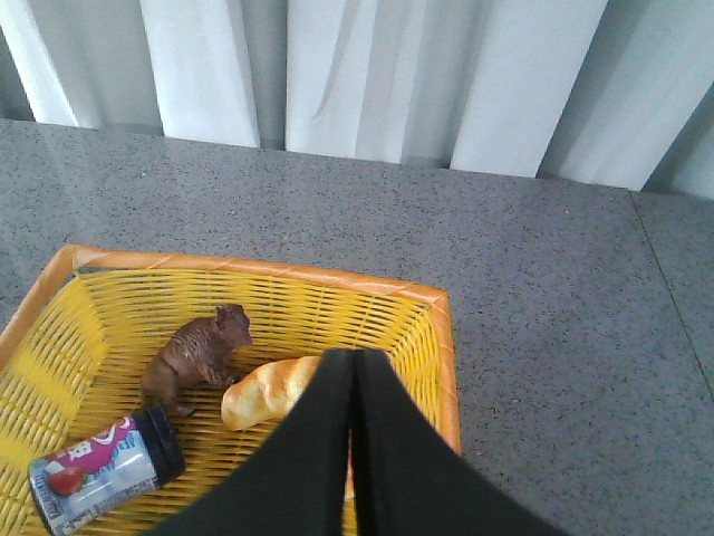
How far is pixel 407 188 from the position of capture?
581mm

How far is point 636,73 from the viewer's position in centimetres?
51.0

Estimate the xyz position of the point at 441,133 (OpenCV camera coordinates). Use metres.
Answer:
(0.095, -0.131, 0.592)

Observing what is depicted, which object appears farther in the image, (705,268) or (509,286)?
(705,268)

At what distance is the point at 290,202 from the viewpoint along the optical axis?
1.805 ft

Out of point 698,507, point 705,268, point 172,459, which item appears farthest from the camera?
point 705,268

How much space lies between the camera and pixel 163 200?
0.533m

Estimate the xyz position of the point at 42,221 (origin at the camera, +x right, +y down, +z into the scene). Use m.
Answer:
(-0.279, -0.030, 0.499)

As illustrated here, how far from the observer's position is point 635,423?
43.3cm

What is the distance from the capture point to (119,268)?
1.335 ft

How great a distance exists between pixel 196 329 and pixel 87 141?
0.289 m

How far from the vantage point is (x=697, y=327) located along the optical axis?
0.501m

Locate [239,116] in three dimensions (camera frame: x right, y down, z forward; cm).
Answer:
(-11.6, -14.1, 56.3)

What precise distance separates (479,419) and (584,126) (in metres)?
0.331

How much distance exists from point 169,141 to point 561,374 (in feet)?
1.464

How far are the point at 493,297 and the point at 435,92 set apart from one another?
0.697 feet

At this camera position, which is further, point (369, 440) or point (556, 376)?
point (556, 376)

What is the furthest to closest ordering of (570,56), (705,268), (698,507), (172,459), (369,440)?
(705,268), (570,56), (698,507), (172,459), (369,440)

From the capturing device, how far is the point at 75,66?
54.4cm

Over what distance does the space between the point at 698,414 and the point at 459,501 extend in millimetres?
474

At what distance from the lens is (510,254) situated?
0.535 metres

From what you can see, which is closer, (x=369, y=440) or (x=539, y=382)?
(x=369, y=440)

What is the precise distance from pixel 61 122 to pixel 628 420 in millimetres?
606
